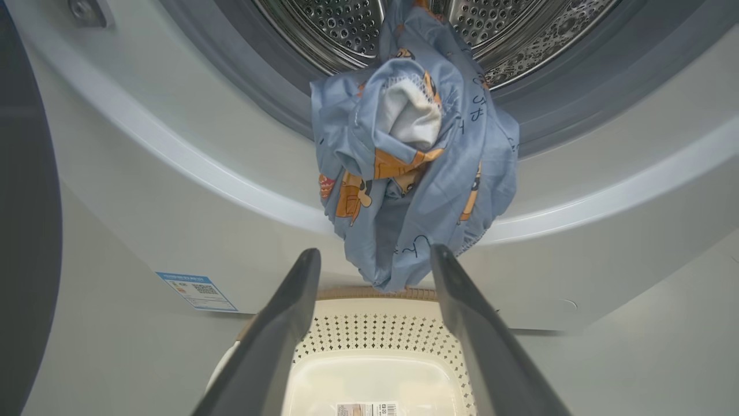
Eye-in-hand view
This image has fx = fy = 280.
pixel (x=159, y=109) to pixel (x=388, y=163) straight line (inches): 7
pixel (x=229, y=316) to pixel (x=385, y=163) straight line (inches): 15
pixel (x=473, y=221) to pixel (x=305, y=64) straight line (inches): 7
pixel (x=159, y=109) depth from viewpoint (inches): 8
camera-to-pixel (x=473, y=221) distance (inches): 7
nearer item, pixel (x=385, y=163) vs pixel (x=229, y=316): pixel (x=385, y=163)
